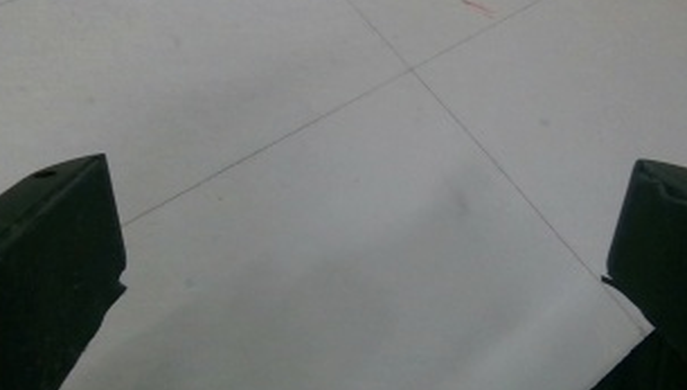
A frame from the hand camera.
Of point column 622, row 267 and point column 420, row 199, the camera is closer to point column 622, row 267.
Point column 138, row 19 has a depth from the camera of 16.7 cm.
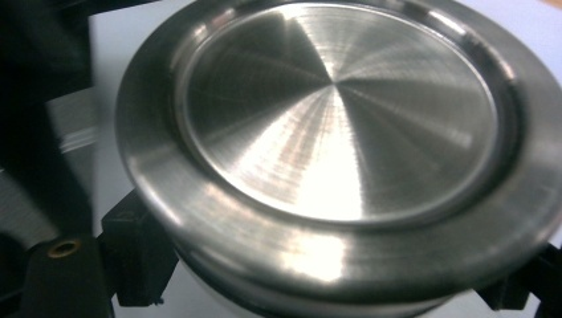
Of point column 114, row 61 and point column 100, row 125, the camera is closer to point column 100, row 125.
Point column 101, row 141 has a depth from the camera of 24.7 cm.
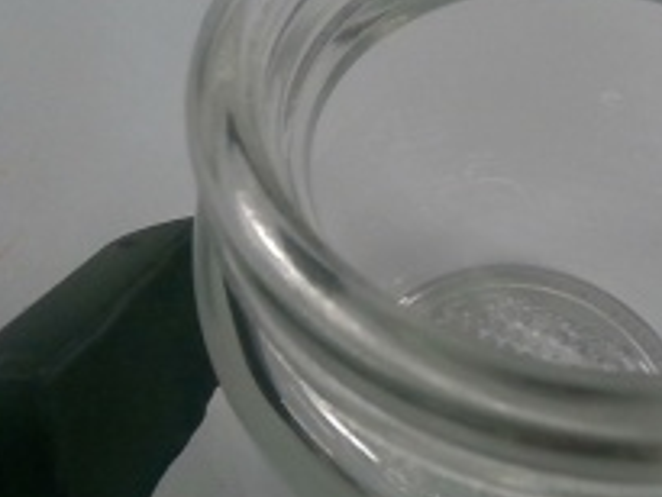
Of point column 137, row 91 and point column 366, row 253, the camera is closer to point column 366, row 253.
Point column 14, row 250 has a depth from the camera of 17.4 cm.
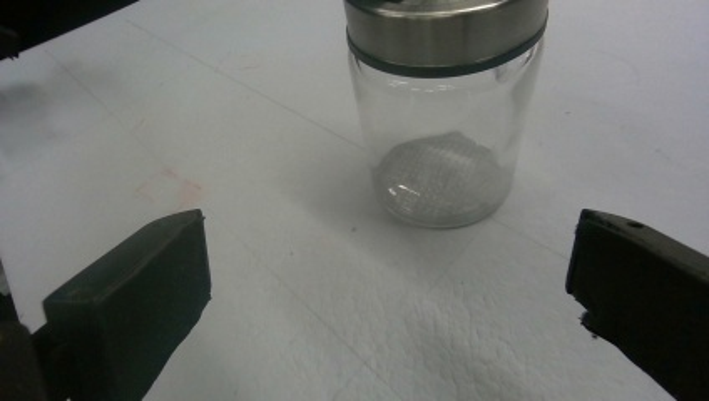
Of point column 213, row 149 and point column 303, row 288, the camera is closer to point column 303, row 288.
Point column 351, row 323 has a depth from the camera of 16.2 cm.
